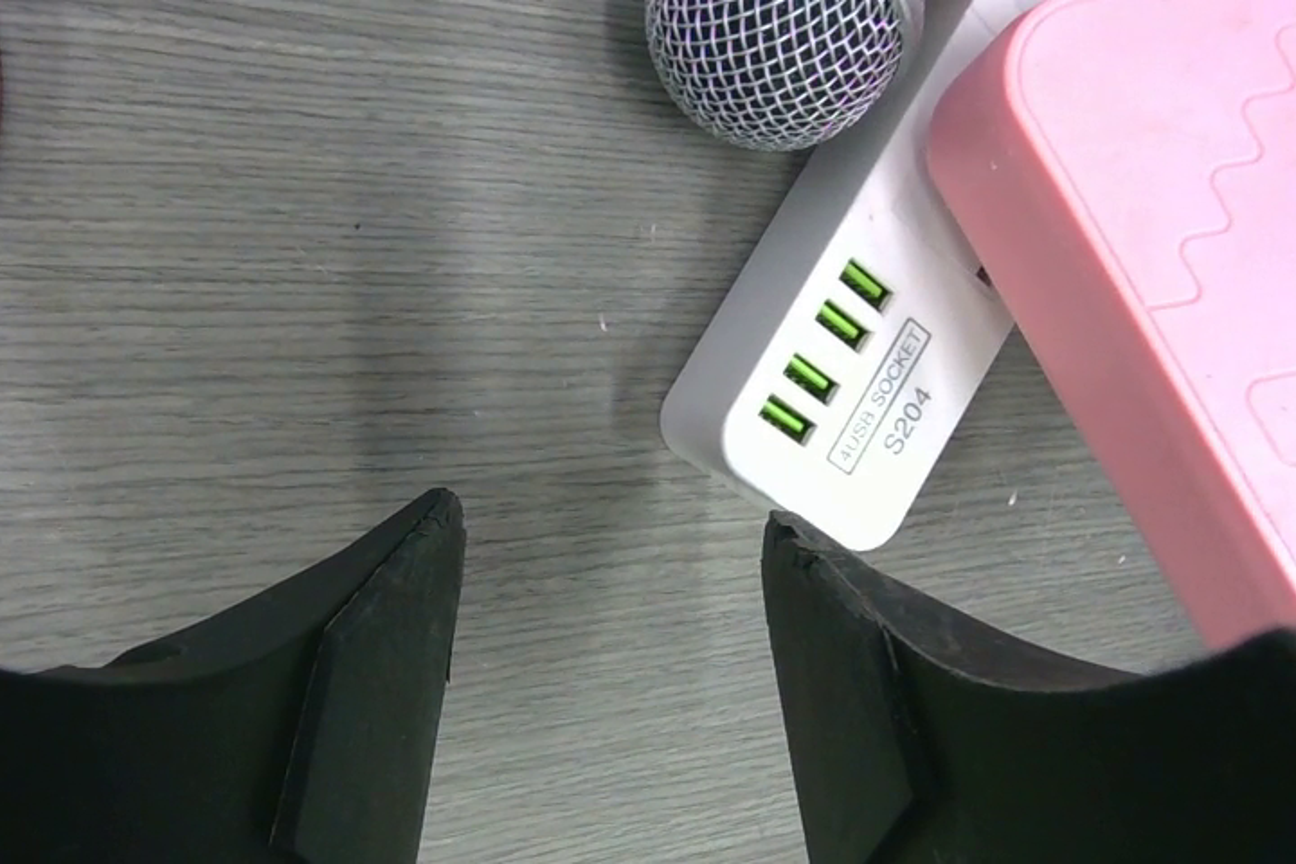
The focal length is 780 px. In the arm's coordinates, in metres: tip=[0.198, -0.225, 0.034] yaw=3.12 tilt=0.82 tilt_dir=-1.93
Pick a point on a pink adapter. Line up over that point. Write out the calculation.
Pink adapter: pixel (1161, 135)
Spot straight below the gripper: (576, 504)
Offset right in the image ≈ 0.071 m
Offset up in the image ≈ 0.067 m
Image right, in the arm's axes = (cos(yaw), sin(yaw)) = (cos(3.12), sin(3.12)) = (-1.000, 0.022)
Image up, in the arm's axes = (-sin(yaw), cos(yaw)) = (-0.022, -1.000)
Move = offset right · image right + offset up · image up = 0.071 · (-1.000, 0.022) + 0.067 · (-0.022, -1.000) = (-0.072, -0.065) m
New position = tip + move = (0.198, -0.225) + (-0.072, -0.065) = (0.126, -0.290) m
Length of the move = √((-0.072)² + (-0.065)²) = 0.097 m
Lined up already (within 0.02 m)? 0.097 ≥ 0.02, so no
